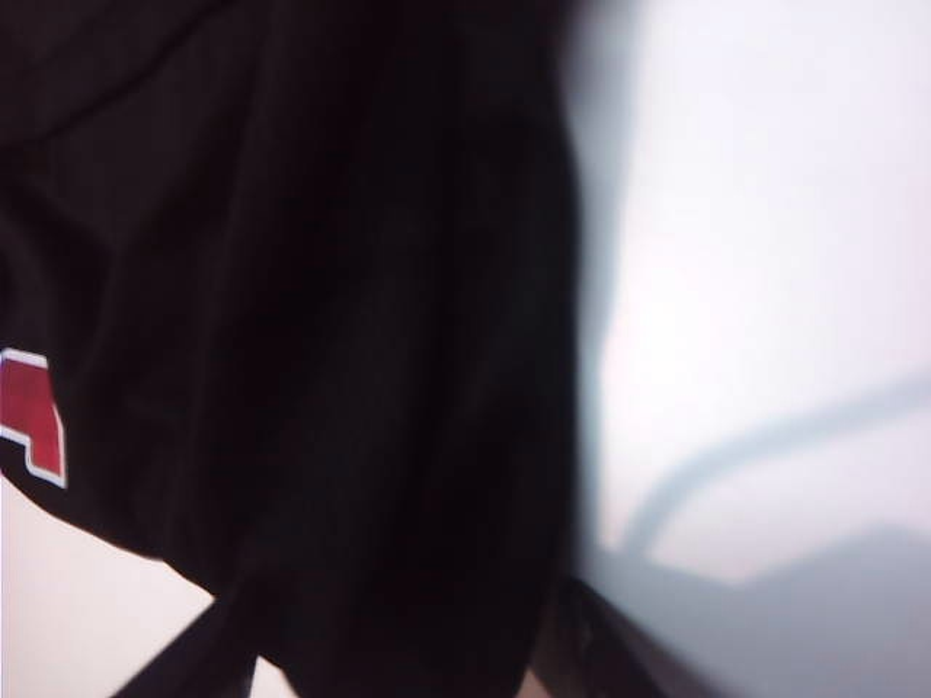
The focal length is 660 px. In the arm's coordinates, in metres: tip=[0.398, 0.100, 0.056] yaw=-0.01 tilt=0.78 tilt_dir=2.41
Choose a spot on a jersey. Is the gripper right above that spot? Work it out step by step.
Jersey: pixel (288, 214)
Where the gripper would land: (483, 567)
Error right in the picture ≈ -0.033 m
Error up in the picture ≈ 0.058 m
Picture right, in the arm's axes = (cos(yaw), sin(yaw)) = (cos(-0.01), sin(-0.01)) = (1.000, -0.010)
Picture up, in the arm's axes = (-sin(yaw), cos(yaw)) = (0.010, 1.000)
Move = error right × picture right + error up × picture up = -0.033 × (1.000, -0.010) + 0.058 × (0.010, 1.000) = (-0.032, 0.058) m
Target = tip + move = (0.398, 0.100) + (-0.032, 0.058) = (0.366, 0.158) m
Distance to move = √((-0.032)² + 0.058²) = 0.066 m
Lined up (within 0.02 m)? 0.066 ≥ 0.02, so no
